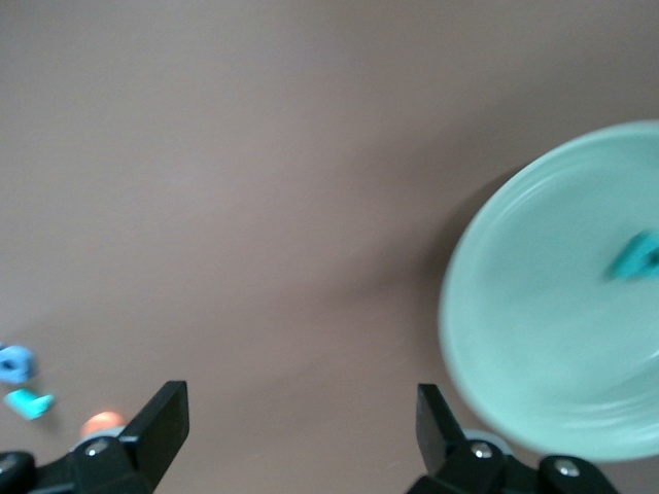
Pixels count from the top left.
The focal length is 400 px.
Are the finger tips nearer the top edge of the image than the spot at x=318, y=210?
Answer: nope
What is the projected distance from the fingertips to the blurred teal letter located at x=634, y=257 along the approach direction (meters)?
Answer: 0.07 meters
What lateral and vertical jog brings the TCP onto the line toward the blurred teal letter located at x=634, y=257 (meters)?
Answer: 0.19 meters to the right, then 0.05 meters up
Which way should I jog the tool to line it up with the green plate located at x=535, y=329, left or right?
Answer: right
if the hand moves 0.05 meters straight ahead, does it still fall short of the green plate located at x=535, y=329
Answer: yep
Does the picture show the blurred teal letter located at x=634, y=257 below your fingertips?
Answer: nope
